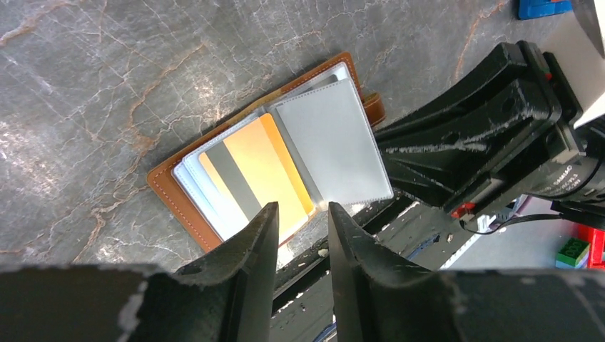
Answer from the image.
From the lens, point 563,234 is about 61.8 cm away.
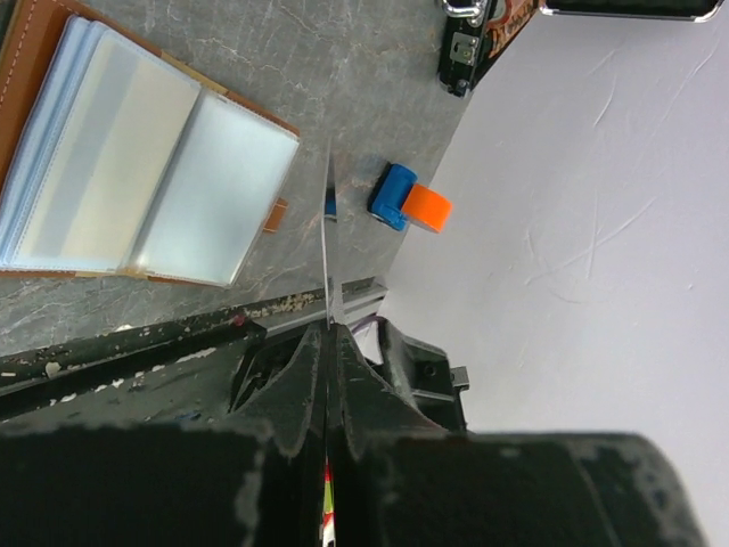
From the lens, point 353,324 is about 69.1 cm away.
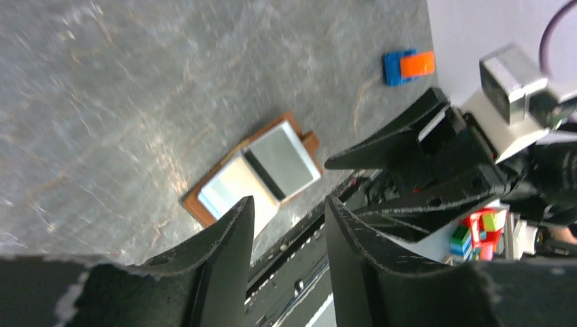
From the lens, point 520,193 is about 27.4 cm away.
